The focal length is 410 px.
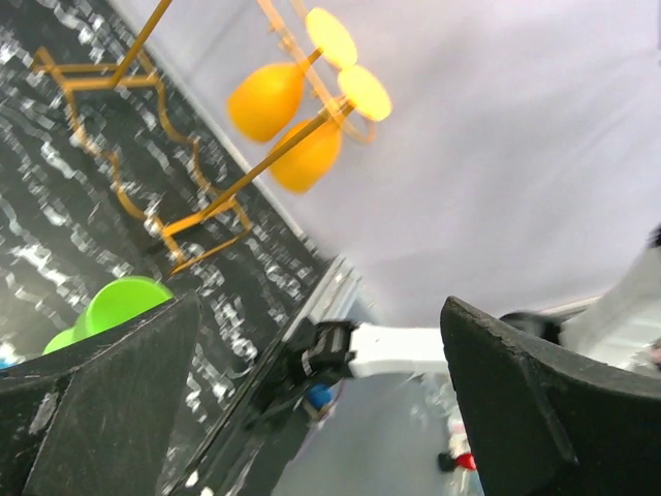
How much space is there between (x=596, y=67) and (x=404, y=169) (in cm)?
30.0

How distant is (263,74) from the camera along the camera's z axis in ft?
1.67

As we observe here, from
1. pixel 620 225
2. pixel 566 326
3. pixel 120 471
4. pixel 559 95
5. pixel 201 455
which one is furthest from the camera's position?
pixel 620 225

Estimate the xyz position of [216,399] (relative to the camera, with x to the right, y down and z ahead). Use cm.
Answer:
(-14.9, 20.7, 56.2)

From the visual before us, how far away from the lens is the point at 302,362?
610 millimetres

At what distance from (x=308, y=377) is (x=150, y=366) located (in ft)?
1.71

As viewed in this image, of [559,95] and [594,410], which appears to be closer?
[594,410]

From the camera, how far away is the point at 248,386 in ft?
1.97

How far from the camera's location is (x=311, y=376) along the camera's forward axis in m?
0.59

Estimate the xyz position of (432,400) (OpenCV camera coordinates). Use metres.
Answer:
(0.253, 0.346, 0.934)

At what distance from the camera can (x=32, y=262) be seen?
0.46 m

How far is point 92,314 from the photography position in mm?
348

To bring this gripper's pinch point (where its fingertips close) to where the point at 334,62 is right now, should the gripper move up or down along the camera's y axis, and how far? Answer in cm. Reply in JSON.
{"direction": "up", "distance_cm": 23.3}

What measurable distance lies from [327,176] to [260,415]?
1.440 ft

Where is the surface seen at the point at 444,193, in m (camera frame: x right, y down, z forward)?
(0.212, -0.099, 0.706)

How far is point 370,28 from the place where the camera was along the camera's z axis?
0.60 meters

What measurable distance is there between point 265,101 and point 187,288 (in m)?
0.29

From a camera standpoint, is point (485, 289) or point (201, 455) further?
point (485, 289)

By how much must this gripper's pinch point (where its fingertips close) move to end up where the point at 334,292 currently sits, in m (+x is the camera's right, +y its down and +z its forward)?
(0.024, 0.067, 0.679)

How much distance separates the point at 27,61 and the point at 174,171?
236 millimetres

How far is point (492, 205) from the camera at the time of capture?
0.69 metres

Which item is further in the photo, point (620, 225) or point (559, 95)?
point (620, 225)

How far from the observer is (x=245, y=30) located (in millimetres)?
679

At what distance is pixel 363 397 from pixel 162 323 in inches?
28.29

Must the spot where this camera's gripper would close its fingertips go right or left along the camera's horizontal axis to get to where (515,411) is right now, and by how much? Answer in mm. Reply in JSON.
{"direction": "right", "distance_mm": 45}

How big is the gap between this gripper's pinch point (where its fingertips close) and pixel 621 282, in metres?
0.41

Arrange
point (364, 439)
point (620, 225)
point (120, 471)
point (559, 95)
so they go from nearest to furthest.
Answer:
point (120, 471), point (559, 95), point (620, 225), point (364, 439)
